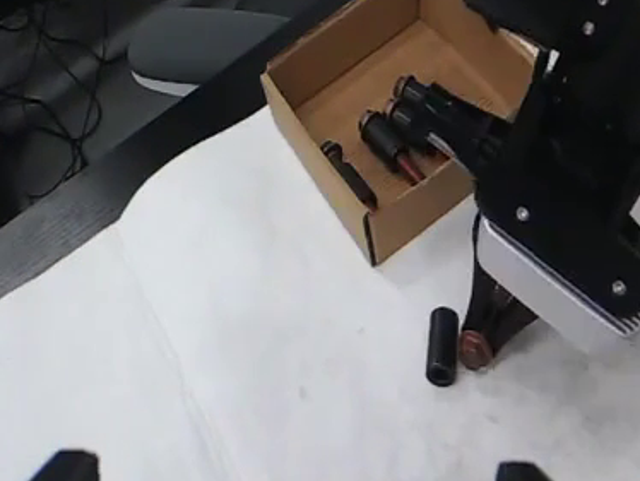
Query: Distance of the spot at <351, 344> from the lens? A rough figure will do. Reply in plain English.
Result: 484 millimeters or so.
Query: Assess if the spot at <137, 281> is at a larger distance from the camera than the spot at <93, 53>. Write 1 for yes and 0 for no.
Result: 0
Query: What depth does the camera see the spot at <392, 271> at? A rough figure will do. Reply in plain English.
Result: It's 509 millimeters away.
